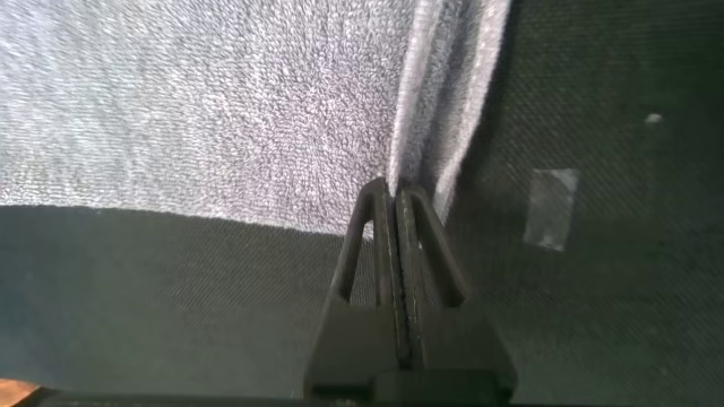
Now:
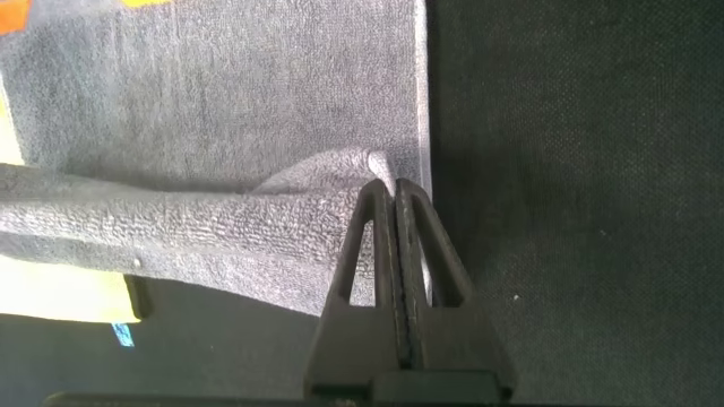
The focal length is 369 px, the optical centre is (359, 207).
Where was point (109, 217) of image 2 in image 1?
out of view
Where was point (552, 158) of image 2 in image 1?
out of view
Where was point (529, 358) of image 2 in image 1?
[633, 239]
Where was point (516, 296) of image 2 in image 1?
[649, 122]
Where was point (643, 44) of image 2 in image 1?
out of view
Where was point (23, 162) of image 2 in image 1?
out of view
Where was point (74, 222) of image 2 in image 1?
out of view
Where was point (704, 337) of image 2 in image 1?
out of view
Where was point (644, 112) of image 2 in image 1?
out of view
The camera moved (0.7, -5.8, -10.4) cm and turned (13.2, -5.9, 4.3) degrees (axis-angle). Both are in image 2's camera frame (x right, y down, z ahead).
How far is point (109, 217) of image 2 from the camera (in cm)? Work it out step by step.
Same point in image 1: out of view, so can't triangulate
Depth ≈ 23.0 cm
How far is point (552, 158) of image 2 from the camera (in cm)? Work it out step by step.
Same point in image 1: out of view, so can't triangulate
Depth ≈ 18.2 cm
